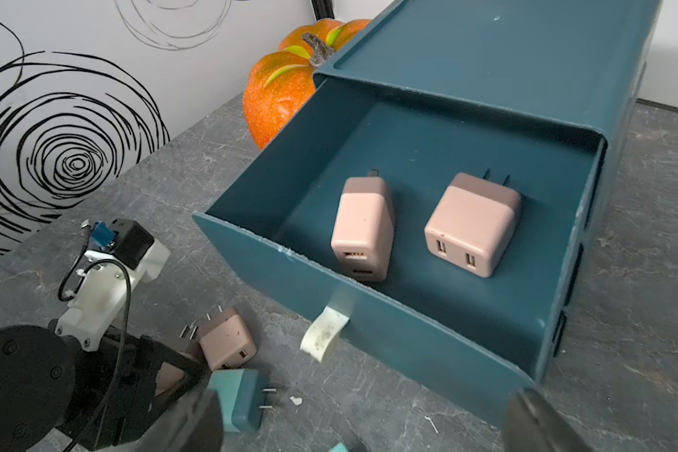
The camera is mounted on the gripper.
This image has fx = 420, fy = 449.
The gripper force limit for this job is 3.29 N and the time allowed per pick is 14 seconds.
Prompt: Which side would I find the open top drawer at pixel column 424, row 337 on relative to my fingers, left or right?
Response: right

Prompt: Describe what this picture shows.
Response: An open box-like drawer holds some plug-in chargers, with more chargers on the grey surface beside a robot arm and a pumpkin behind the drawer.

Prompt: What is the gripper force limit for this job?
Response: 3.29 N

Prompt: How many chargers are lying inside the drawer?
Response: There are two chargers inside the drawer.

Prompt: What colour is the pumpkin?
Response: The pumpkin is orange.

